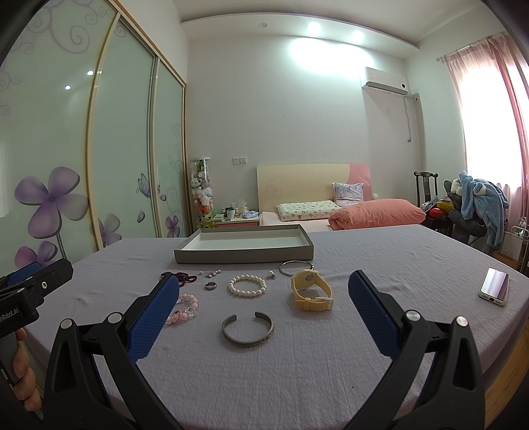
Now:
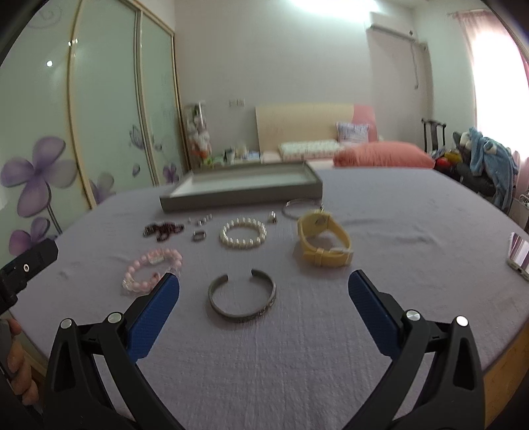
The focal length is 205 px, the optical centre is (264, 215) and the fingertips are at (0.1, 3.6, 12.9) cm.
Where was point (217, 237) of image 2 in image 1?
[225, 287]
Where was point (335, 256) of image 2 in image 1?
[319, 303]
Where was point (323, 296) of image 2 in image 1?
[309, 331]
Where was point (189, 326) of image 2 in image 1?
[206, 349]
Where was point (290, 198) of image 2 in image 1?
[286, 260]
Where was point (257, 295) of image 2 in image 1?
[259, 329]
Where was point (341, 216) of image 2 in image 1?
[327, 273]
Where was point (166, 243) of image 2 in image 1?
[182, 289]
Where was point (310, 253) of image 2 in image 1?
[300, 300]
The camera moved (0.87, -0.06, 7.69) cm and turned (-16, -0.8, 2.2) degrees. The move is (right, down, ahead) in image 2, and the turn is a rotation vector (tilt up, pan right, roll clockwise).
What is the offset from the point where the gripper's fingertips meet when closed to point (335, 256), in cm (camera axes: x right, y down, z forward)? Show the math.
Match in image 1: (319, 303)
Lens distortion: too large to triangulate
Estimated depth: about 20.6 cm
Right of the camera: about 7.5 cm
Down from the camera: about 4.4 cm
From the fingertips = (right, down, depth) - fingertips = (7.5, 4.4, 20.6) - (0.1, 3.6, 12.9) = (7.4, 0.8, 7.7) cm
Is that point where the fingertips would close? no
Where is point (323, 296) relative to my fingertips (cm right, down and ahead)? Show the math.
Match in image 1: (309, 331)
Lens distortion: too large to triangulate
Estimated depth: about 18.0 cm
Right of the camera: about 5.7 cm
Down from the camera: about 7.8 cm
From the fingertips = (right, down, depth) - fingertips = (5.7, 7.8, 18.0) - (0.1, 3.6, 12.9) = (5.6, 4.2, 5.1) cm
Is that point where the fingertips would close? no
